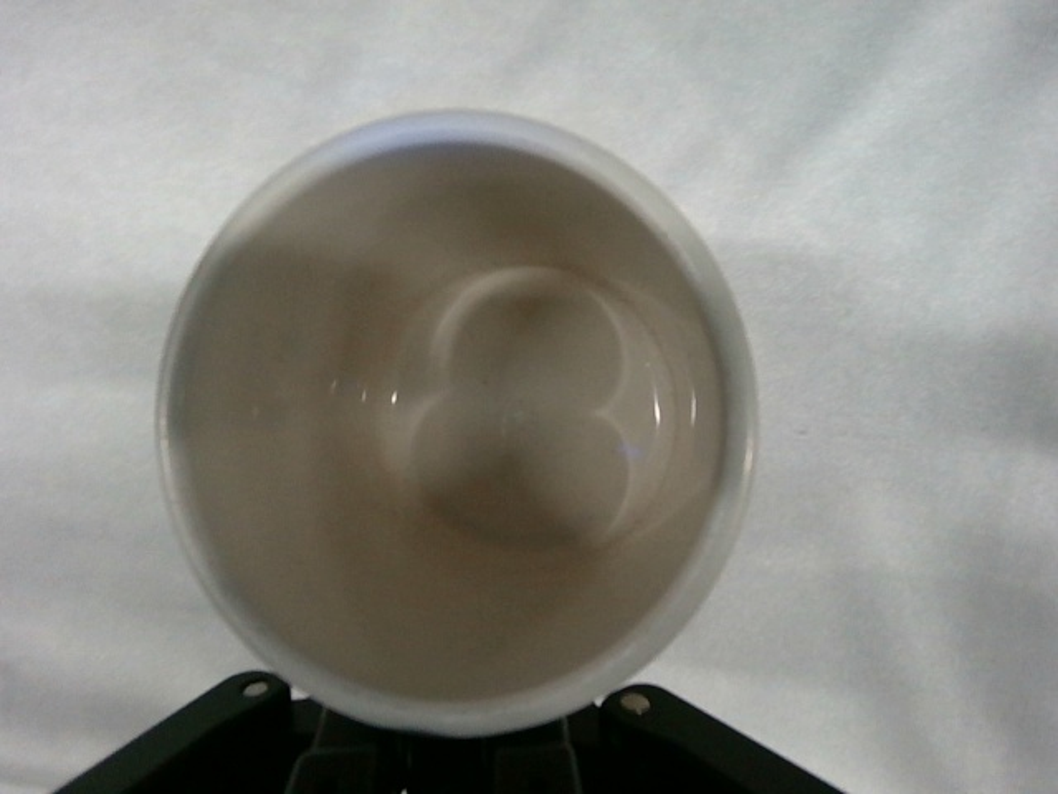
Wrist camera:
Compared to the white cloth at pixel (857, 153), is the white mug more to the left or to the right in this photo?
left

Would a 9 inches gap between the fingers be wide enough for the white mug?
yes

Which way in the image, up or down, should the robot move the white mug to put it at the white cloth at pixel (857, 153)?
up

